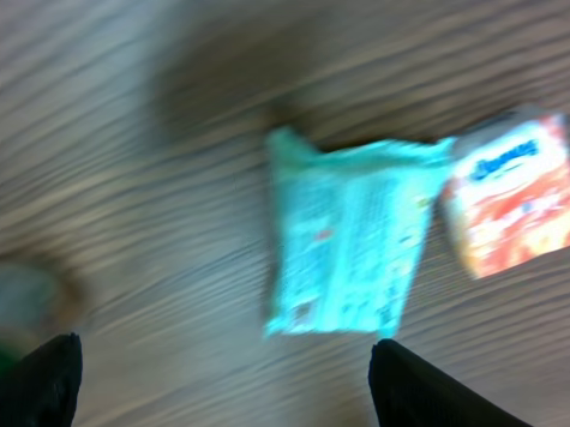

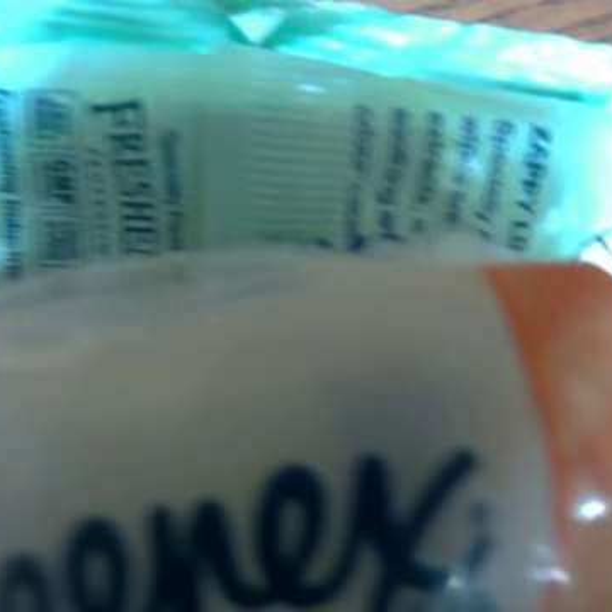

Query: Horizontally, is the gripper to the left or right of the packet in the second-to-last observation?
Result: Left
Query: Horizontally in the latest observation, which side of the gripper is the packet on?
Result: Left
